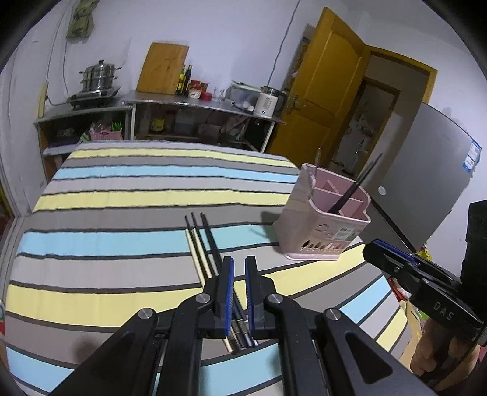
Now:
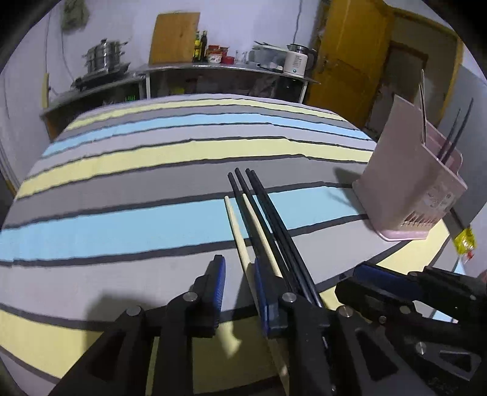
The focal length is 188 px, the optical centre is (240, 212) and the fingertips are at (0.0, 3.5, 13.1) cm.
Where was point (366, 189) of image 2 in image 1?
[281, 225]
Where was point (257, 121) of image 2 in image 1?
[214, 174]
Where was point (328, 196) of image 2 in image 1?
[249, 231]
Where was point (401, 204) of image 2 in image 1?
[298, 235]
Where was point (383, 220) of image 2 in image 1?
[290, 246]
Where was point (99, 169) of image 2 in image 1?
[109, 202]
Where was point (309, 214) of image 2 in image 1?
[233, 241]
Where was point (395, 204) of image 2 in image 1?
[296, 235]
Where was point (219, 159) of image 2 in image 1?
[185, 205]
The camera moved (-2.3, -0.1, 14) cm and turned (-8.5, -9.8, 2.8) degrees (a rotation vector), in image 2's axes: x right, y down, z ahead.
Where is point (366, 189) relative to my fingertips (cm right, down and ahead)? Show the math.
In image 1: (281, 225)
Lens distortion: too large to triangulate
Depth by eye: about 19.3 cm
Right of the camera: about 15.5 cm
Down from the camera: about -2.9 cm
Offset = (right, down, depth) - fingertips = (15.5, -2.9, 19.3) - (0.0, 3.5, 13.1) = (15.5, -6.4, 6.2) cm
Between the fingers? no
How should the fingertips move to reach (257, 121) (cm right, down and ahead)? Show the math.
In image 1: (214, 174)
Lens distortion: too large to triangulate
Depth by eye: about 29.7 cm
Right of the camera: about 2.9 cm
Down from the camera: about -15.9 cm
Offset = (right, down, depth) - fingertips = (2.9, -15.9, 29.7) - (0.0, 3.5, 13.1) = (2.9, -19.4, 16.6) cm
Between the fingers? no
